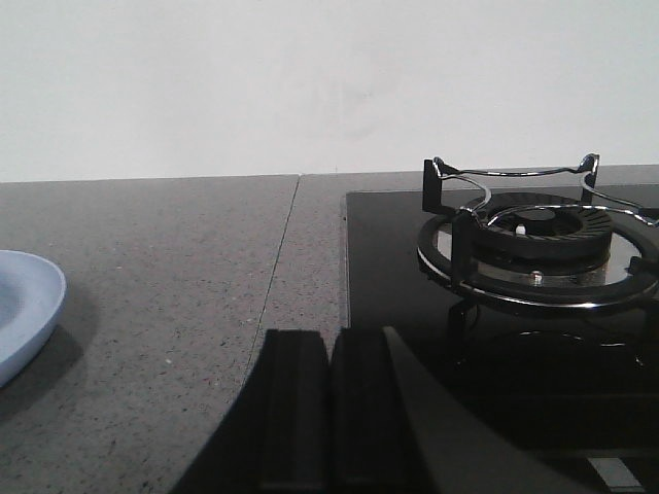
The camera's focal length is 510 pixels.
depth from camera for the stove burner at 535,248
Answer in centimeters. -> In camera coordinates, the stove burner at 535,248 has a depth of 36.9 centimeters.
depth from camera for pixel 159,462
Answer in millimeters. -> Seen from the camera, pixel 159,462 lies at a depth of 246 millimeters.
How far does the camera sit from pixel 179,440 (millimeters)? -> The camera is separated from pixel 179,440 by 258 millimeters.
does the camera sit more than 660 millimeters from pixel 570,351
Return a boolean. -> false
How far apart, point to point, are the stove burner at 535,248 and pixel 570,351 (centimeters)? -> The stove burner at 535,248 and pixel 570,351 are 8.5 centimeters apart.
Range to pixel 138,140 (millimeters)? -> In camera coordinates, pixel 138,140 has a depth of 676 millimeters.
